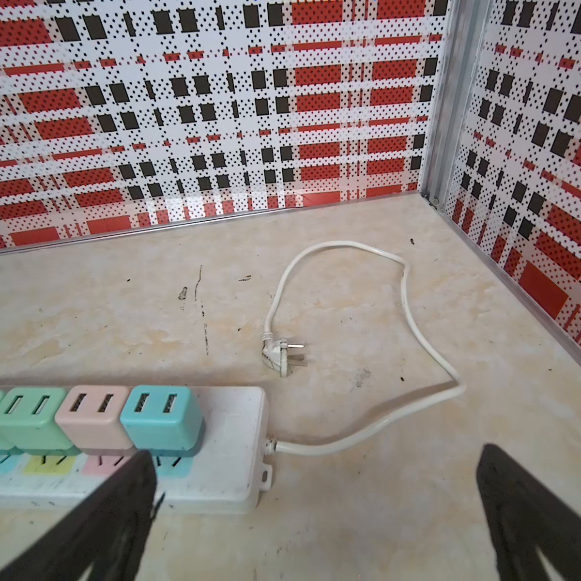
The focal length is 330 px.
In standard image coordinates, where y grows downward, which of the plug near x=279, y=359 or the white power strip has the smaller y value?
the plug
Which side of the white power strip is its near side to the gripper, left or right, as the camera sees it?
right
